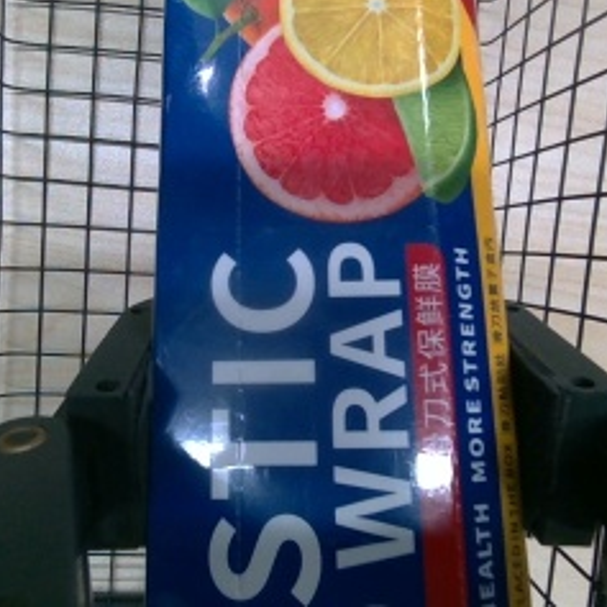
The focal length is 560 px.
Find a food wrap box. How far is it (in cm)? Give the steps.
Position in the image: (336, 485)
Opposite edges: (157, 299), (500, 299)
Size in pixels = 500 - 157 = 343 px
Actual size ≈ 4.6 cm
Distance = focal length × actual size / size in pixels = 560 × 4.6 / 343 = 7.5 cm
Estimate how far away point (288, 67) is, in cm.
7.5
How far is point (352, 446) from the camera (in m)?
0.069
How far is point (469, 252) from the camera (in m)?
0.074
